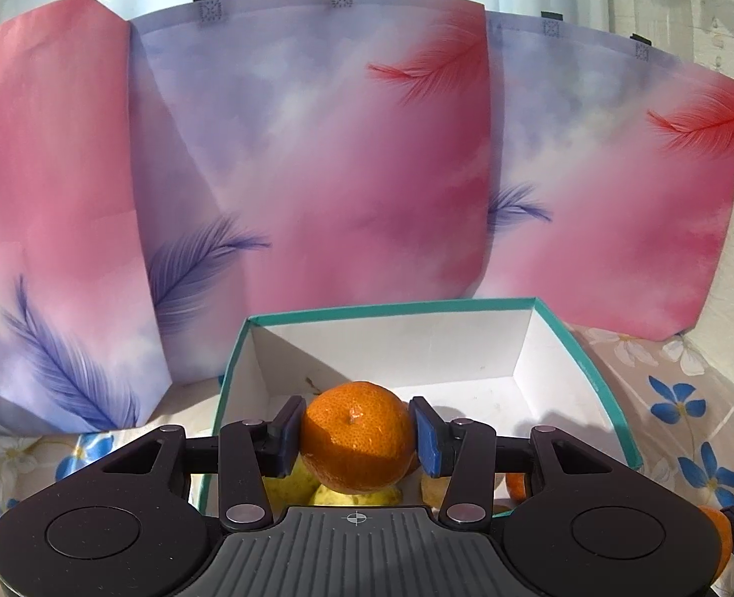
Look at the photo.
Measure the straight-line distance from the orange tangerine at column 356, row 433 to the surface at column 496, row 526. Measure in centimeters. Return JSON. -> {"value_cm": 5.7}
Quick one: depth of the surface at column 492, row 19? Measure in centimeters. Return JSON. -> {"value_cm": 33.1}
